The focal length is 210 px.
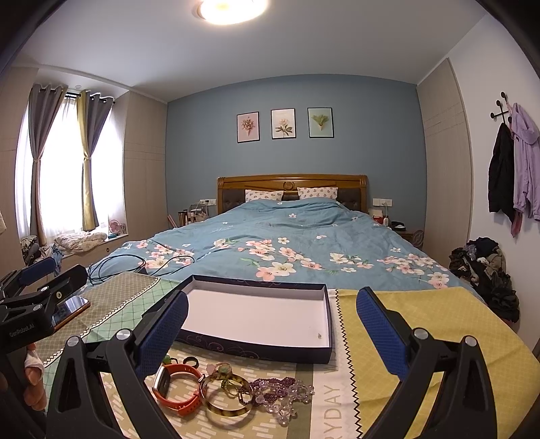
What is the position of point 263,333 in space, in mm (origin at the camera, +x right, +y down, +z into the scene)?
(-13, 160, 306)

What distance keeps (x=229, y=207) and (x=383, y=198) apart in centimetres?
192.2

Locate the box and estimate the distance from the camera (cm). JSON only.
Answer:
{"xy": [257, 315], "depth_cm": 35.4}

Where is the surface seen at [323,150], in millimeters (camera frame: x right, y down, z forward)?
(624, -989, 2280)

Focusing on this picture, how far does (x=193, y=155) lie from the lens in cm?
265.0

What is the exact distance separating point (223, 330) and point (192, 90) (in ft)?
10.498

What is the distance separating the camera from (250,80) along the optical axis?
2252mm

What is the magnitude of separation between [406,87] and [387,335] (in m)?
3.170

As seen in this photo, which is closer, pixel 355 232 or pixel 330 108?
pixel 355 232

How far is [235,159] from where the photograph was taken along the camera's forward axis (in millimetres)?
2538

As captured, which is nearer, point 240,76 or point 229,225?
point 229,225

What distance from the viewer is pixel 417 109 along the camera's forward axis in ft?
6.036

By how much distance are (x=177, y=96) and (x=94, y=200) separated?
6.330ft

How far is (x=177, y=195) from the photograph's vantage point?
2836mm

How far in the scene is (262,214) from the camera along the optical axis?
6.210 ft

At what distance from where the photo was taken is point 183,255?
101.0 cm

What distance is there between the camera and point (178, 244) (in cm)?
119.4

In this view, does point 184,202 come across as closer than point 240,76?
No
